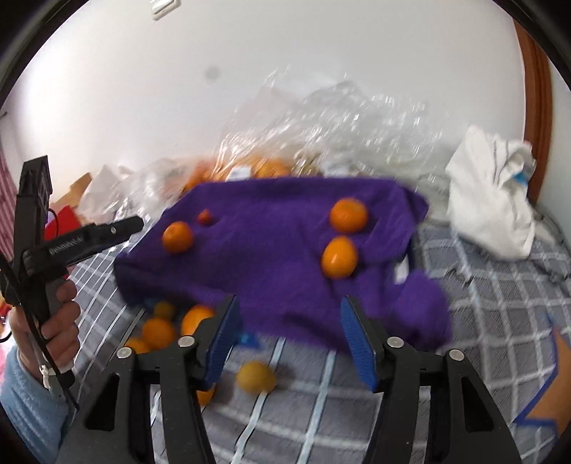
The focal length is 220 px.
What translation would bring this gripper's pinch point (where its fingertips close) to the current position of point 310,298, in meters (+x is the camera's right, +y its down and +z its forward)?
(0.017, 0.011, 0.057)

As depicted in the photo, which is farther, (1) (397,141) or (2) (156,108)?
(2) (156,108)

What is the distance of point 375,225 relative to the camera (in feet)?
0.775

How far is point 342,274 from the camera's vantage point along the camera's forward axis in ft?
0.616

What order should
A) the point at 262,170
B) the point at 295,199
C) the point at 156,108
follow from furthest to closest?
the point at 156,108 → the point at 262,170 → the point at 295,199

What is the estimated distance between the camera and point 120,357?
0.180 ft

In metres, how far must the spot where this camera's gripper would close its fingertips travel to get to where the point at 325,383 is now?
0.069

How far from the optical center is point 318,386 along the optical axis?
0.440ft

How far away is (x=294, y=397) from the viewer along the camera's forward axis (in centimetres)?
13.0

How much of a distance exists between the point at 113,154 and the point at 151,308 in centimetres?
70.9

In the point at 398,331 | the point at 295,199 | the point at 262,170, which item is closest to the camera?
the point at 398,331

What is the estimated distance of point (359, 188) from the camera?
0.883 ft

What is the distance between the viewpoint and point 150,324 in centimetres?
16.7

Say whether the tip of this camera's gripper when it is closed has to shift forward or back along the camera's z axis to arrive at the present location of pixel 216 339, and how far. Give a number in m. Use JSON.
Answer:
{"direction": "back", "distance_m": 0.054}

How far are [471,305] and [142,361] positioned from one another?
22.8 cm

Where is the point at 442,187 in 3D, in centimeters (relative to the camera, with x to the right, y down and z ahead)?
(23.9, -8.8, 27.6)

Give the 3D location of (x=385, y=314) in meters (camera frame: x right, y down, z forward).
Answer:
(0.066, 0.049, 0.136)

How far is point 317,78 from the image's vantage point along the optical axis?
0.325m

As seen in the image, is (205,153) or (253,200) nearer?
(253,200)

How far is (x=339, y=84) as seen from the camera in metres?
0.320

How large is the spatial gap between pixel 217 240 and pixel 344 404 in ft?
0.781

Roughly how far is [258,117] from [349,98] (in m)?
0.175

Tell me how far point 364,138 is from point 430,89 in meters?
0.187

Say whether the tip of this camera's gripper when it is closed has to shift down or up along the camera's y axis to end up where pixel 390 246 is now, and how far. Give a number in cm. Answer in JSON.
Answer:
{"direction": "up", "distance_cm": 3.4}

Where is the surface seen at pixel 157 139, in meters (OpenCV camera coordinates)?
(-0.374, -0.293, 0.489)

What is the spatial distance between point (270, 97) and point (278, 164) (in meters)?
0.141

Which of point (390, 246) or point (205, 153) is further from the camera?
point (205, 153)
